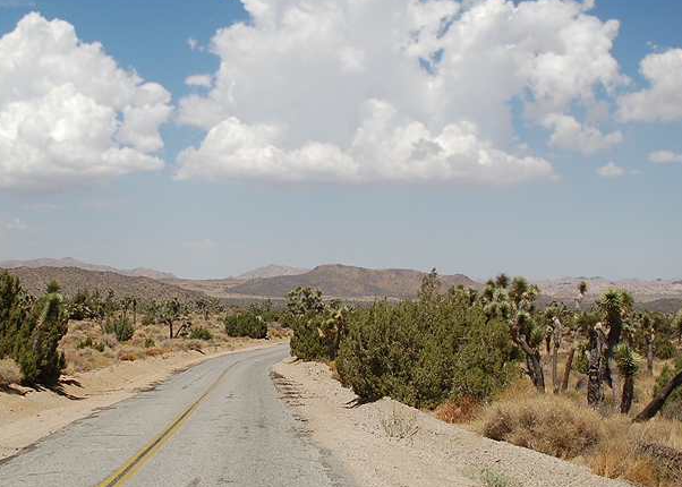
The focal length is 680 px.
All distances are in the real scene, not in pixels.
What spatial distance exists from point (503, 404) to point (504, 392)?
13.5ft

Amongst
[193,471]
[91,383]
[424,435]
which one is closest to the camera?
[193,471]

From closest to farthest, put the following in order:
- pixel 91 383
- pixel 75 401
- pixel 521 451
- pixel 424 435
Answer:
pixel 521 451 < pixel 424 435 < pixel 75 401 < pixel 91 383

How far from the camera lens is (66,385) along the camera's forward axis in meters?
31.5

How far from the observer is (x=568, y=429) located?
15.0m

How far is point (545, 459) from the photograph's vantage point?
13592 mm

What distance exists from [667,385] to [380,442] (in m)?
10.8

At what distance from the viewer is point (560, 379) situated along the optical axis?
4543cm

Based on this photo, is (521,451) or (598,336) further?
(598,336)

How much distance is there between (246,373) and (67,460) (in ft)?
99.1

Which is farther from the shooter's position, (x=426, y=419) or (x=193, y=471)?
(x=426, y=419)

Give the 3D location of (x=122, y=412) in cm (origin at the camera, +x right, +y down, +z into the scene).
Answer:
(-705, 546, 2166)

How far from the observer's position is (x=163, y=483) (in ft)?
34.8

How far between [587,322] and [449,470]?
579 inches

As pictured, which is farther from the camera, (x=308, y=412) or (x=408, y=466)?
(x=308, y=412)

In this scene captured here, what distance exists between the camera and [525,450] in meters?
14.7

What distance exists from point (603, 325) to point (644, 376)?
2922cm

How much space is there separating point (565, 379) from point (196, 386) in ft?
58.6

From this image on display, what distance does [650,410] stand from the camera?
22091 mm

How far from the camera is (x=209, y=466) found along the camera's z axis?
1234 centimetres

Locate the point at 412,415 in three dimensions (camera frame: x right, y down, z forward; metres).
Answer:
(1.98, 4.88, 20.23)

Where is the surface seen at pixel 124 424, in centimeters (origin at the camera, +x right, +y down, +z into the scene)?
(-600, 498, 1856)

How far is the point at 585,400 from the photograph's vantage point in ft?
83.2
